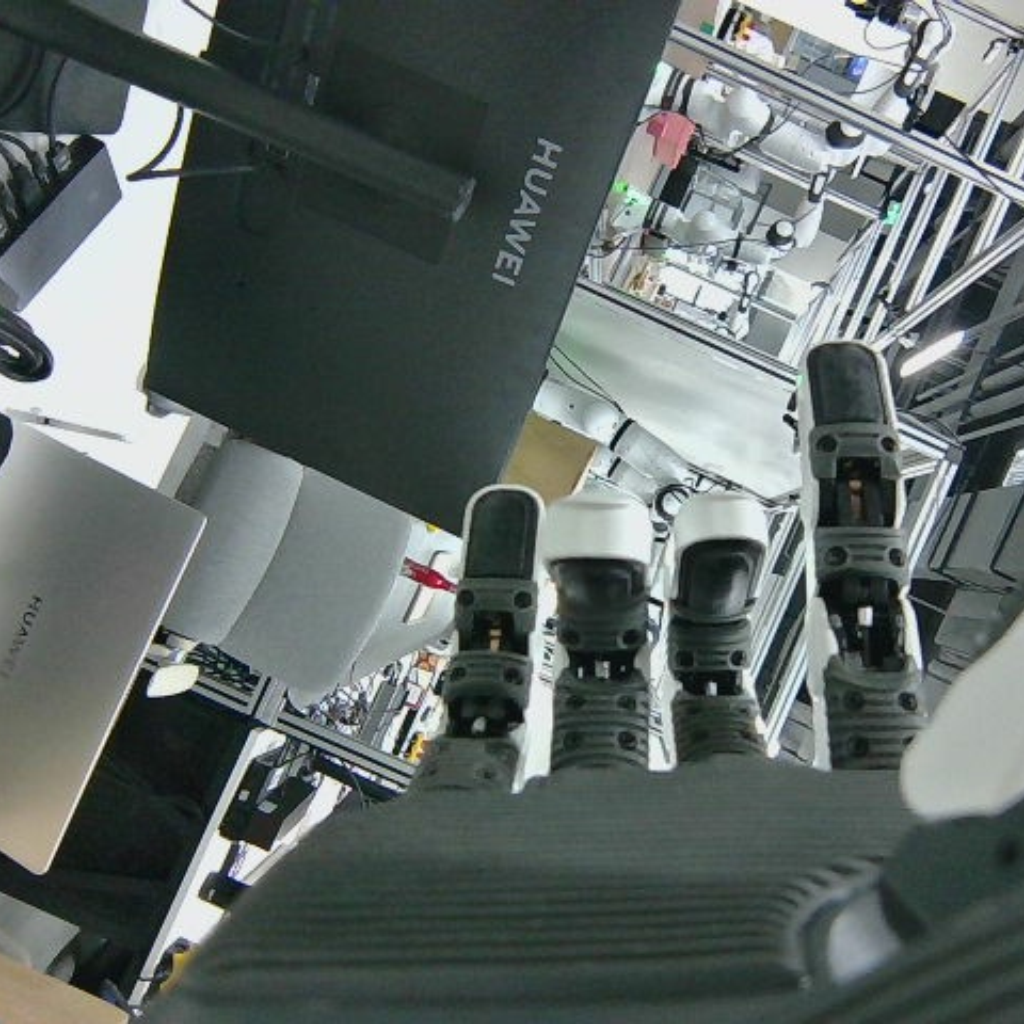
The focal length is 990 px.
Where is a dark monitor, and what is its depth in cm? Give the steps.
Pixel: (363, 331)
Edges: (192, 129), (577, 270)
Size in the image = √((577 − 192)² + (270 − 129)²) = 410 px
Real size ≈ 30.9 cm
Distance = focal length × real size ÷ size in the image = 990 × 30.9 ÷ 410 = 74.6 cm
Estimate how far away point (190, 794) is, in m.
2.136
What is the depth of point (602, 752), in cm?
18.4
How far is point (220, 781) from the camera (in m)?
2.094
